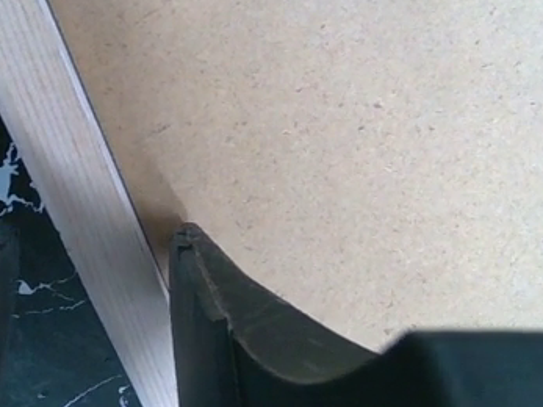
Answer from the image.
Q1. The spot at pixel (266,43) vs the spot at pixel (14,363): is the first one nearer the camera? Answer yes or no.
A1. yes

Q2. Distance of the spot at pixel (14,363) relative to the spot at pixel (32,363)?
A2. 0.4cm

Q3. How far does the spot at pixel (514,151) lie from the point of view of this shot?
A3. 16.8cm

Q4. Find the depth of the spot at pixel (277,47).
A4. 14.0cm

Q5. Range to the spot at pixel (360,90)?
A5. 15.0cm

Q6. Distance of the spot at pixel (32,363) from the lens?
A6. 17.1cm

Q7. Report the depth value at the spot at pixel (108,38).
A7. 13.0cm

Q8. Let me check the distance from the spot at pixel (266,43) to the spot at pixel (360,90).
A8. 2.4cm

